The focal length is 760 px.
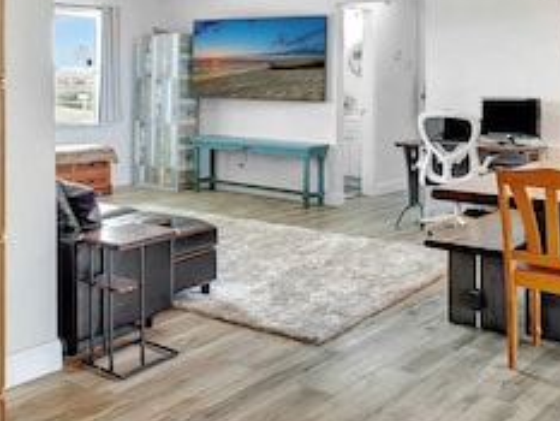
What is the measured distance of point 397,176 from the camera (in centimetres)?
975

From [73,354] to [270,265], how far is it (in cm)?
214

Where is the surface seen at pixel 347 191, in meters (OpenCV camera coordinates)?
(0.72, -0.25, 9.29)

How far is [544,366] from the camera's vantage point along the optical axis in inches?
166

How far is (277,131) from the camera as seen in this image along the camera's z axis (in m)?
8.92

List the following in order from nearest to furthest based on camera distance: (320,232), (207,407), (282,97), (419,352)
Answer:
(207,407) → (419,352) → (320,232) → (282,97)

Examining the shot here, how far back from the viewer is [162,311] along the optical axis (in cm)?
459

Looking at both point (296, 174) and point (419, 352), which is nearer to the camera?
point (419, 352)

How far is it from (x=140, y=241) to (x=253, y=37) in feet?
17.2

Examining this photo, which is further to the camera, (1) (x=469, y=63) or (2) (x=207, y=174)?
(2) (x=207, y=174)

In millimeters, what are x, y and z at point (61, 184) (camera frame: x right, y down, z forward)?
(-1146, -126, 3936)

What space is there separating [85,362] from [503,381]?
192 centimetres

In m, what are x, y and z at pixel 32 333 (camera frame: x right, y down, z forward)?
(-1.14, 0.57, 3.48)

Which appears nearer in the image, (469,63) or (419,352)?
(419,352)

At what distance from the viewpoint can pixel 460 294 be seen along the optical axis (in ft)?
15.4

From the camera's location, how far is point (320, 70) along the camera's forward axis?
8.42m

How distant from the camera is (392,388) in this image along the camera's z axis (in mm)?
3773

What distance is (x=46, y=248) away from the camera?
11.4ft

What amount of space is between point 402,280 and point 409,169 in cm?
256

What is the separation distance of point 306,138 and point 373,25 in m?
1.55

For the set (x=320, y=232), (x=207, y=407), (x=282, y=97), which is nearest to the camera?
(x=207, y=407)

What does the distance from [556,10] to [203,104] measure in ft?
13.1

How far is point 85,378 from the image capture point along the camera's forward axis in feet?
11.7
